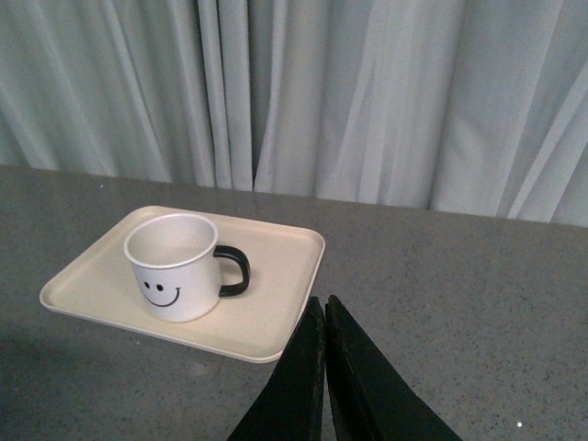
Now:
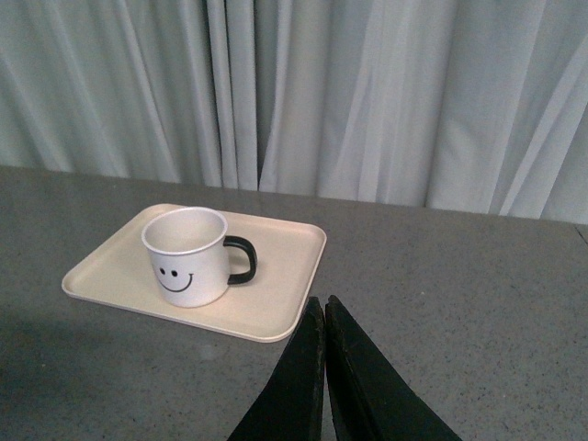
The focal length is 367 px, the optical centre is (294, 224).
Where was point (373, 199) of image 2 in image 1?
[374, 201]
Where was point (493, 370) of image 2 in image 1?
[507, 394]
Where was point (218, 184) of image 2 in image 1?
[210, 183]
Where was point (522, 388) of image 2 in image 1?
[539, 415]
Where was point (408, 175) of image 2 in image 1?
[411, 176]
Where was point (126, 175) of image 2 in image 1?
[114, 173]
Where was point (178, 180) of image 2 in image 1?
[169, 179]
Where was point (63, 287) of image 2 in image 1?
[41, 299]
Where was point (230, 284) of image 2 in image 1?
[221, 296]
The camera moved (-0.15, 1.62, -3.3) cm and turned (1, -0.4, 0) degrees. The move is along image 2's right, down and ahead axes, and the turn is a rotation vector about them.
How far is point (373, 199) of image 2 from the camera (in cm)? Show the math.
In image 1: (374, 201)
Lens distortion: small
Without the rotation = (374, 201) rotated by (-1, 0.4, 0) degrees = (377, 207)
Parallax in y = 207 − 199 = 8 px, too small to triangulate
Depth by eye ≈ 64.8 cm
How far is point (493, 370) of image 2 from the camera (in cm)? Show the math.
In image 1: (507, 394)
Lens distortion: small
Without the rotation = (507, 394) rotated by (-1, 0.4, 0) degrees = (512, 403)
Parallax in y = 403 − 370 = 33 px
Pixels from centre = 403 − 224 = 179 px
Depth = (focal length × move down − pixels from centre × move ahead) ÷ parallax = (367 × 1.62 − 179 × (-3.3)) ÷ 33 = (594.54 − (-590.7)) ÷ 33 = 1185.24 ÷ 33 = 35.9 cm
